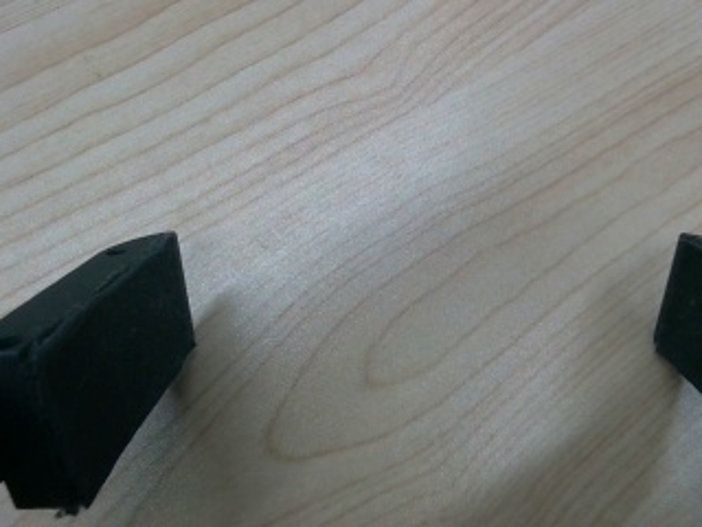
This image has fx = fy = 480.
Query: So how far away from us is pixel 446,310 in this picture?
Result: 9.8 centimeters
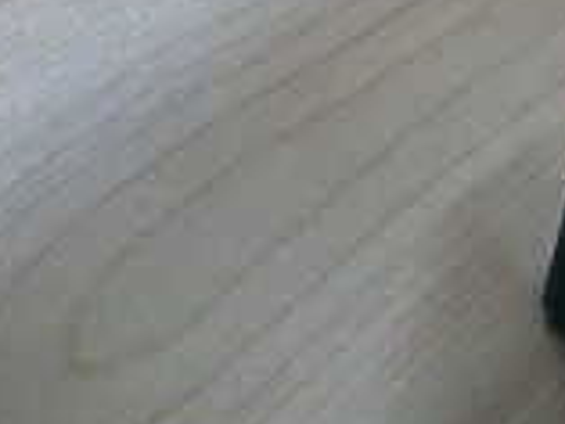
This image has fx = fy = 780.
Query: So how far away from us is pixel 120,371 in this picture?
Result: 9.3 centimeters
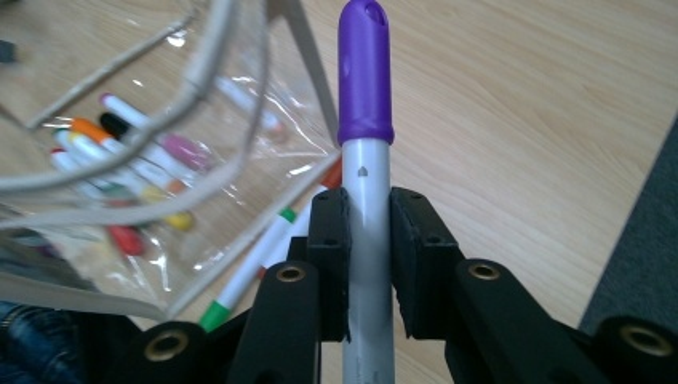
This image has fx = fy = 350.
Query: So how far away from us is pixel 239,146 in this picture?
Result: 32.1 centimeters
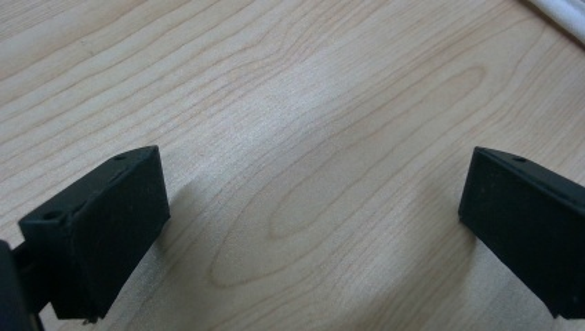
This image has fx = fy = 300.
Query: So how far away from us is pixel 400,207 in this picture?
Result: 9.8 centimeters
